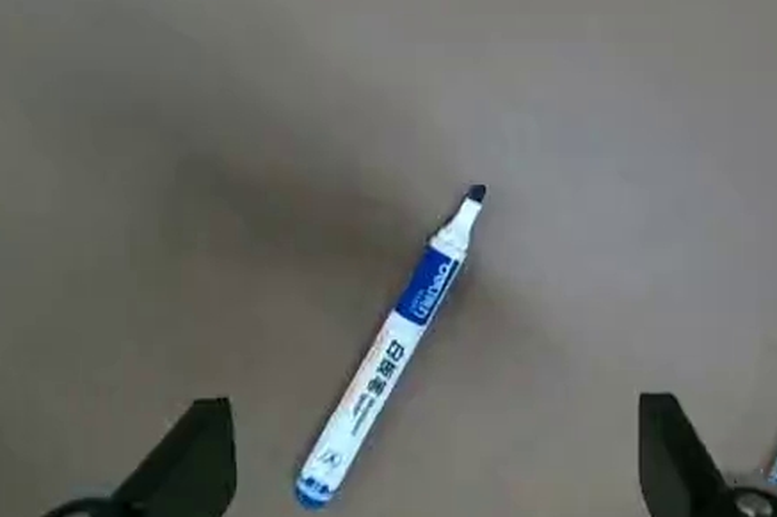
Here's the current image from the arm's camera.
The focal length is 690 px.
Operator: Looking at the image, is the marker located at (329, 459) situated on the gripper's left or right?
a. right b. left
Robot: b
Operator: Vertical misalignment, gripper frame, to the marker located at (329, 459): how much and which way?
a. 2.7 in down b. 2.7 in up
Robot: a
Operator: Let me know the depth of the marker located at (329, 459).
a. 16.7 in b. 10.1 in
Robot: b
